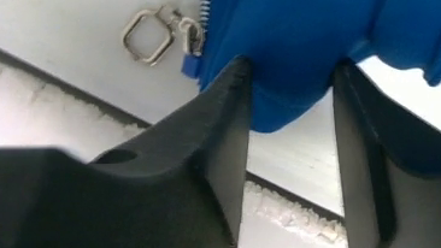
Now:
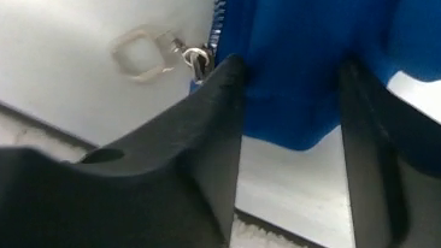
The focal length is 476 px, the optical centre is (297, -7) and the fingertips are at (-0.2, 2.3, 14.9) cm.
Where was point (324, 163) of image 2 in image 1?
[314, 127]
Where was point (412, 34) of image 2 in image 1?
[400, 25]
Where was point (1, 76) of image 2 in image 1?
[22, 35]
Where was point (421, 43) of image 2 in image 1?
[407, 35]
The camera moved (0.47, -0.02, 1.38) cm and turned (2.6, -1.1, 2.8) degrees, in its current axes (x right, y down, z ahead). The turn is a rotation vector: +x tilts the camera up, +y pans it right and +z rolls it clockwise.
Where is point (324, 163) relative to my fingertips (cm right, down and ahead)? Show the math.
Same point in image 1: (314, 127)
Lens distortion: small
Without the rotation = (314, 127) rotated by (-2.6, 1.1, -2.8) degrees = (331, 150)
Parallax in y = 150 − 163 = -13 px
Pixels from centre = 150 − (-7) = 157 px
Depth = (focal length × move down − pixels from centre × move ahead) ÷ parallax = (476 × (-0.02) − 157 × 1.38) ÷ (-13) = (-9.52 − 216.66) ÷ (-13) = -226.18 ÷ (-13) = 17.4 cm
Right of the camera = (x − centre x) × depth ÷ focal length = (324 − 297) × 17.4 ÷ 476 = 1.0 cm
Down from the camera = (y − centre y) × depth ÷ focal length = (163 − (-7)) × 17.4 ÷ 476 = 6.2 cm
From the fingertips = (right, down, depth) − fingertips = (1.0, 6.2, 17.4) − (-0.2, 2.3, 14.9) = (1.2, 3.9, 2.5) cm
Is that point where the fingertips would close? no
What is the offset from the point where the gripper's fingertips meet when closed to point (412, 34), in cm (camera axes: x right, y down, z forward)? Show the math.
Same point in image 1: (400, 25)
Lens distortion: small
Without the rotation = (400, 25) rotated by (-2.6, 1.1, -2.8) degrees = (412, 42)
Parallax in y = 42 − 34 = 8 px, too small to triangulate
Estimated depth ≈ 13.6 cm
Right of the camera = (x − centre x) × depth ÷ focal length = (412 − 297) × 13.6 ÷ 476 = 3.3 cm
Down from the camera = (y − centre y) × depth ÷ focal length = (34 − (-7)) × 13.6 ÷ 476 = 1.2 cm
From the fingertips = (right, down, depth) − fingertips = (3.3, 1.2, 13.6) − (-0.2, 2.3, 14.9) = (3.5, -1.1, -1.3) cm
Is that point where the fingertips would close? maybe
